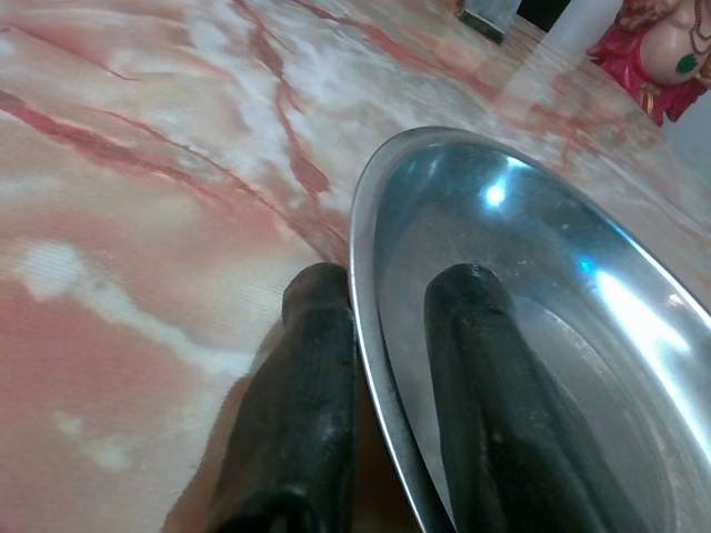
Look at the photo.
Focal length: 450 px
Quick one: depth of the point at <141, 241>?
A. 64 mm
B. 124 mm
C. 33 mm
B.
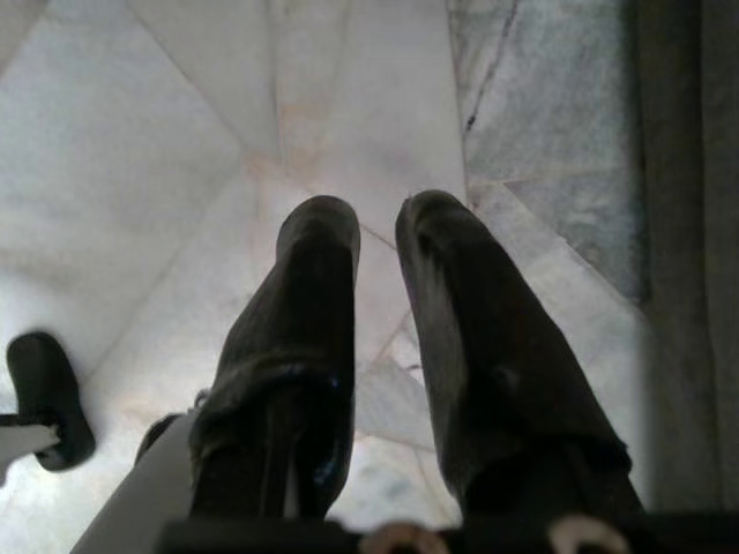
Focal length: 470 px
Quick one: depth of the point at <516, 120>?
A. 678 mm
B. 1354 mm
A.
